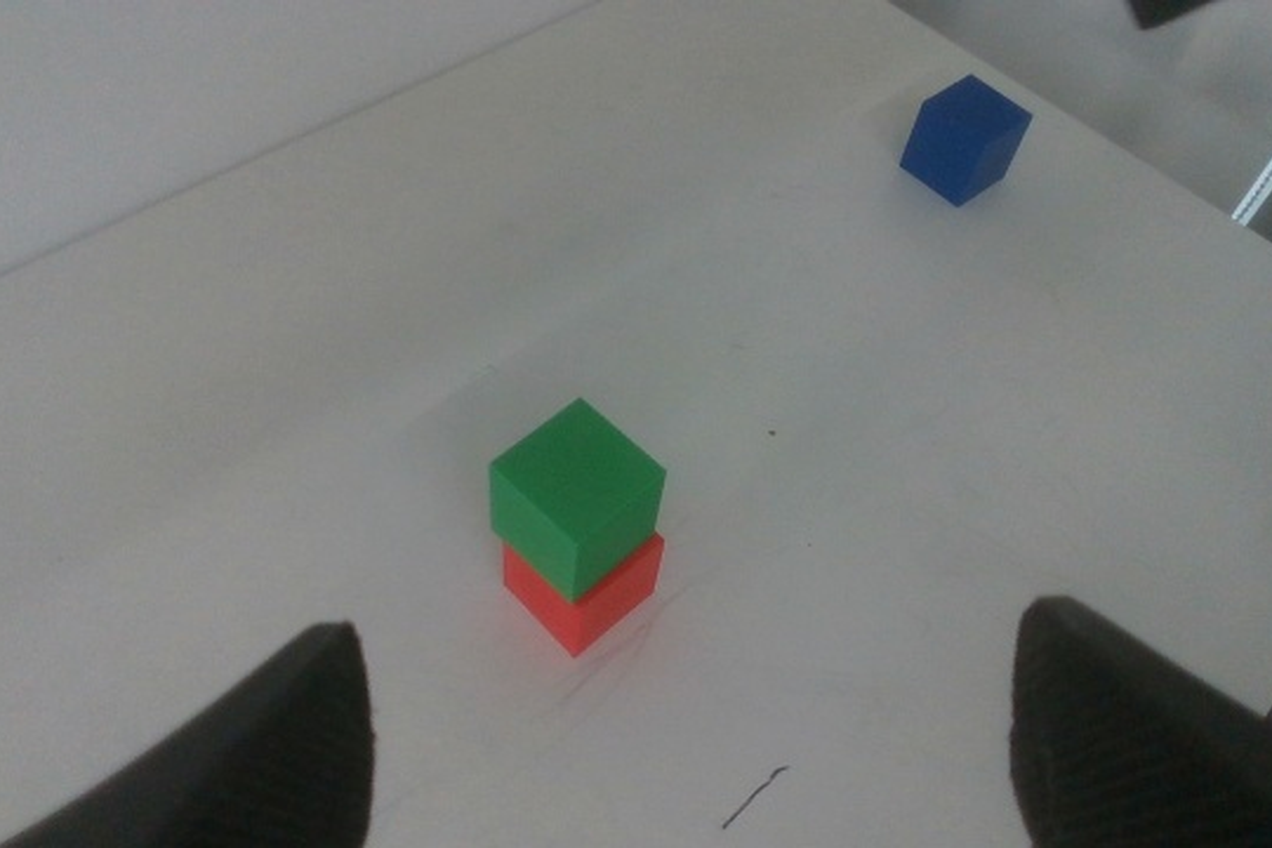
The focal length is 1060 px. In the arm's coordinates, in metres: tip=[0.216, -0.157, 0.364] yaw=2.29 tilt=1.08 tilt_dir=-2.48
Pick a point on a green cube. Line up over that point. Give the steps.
Green cube: at (578, 481)
Where the gripper would land: below the image
Gap right in the image ≈ -0.019 m
Gap up in the image ≈ 0.194 m
Image right, in the arm's axes = (cos(yaw), sin(yaw)) = (cos(2.29), sin(2.29)) = (-0.659, 0.752)
Image up, in the arm's axes = (-sin(yaw), cos(yaw)) = (-0.752, -0.659)
Move = gap right × image right + gap up × image up = -0.019 × (-0.659, 0.752) + 0.194 × (-0.752, -0.659) = (-0.133, -0.142) m
Target = tip + move = (0.216, -0.157) + (-0.133, -0.142) = (0.083, -0.299) m
Distance to move = √((-0.133)² + (-0.142)²) = 0.195 m
Lined up to begin with (within 0.02 m)? 0.195 ≥ 0.02, so no
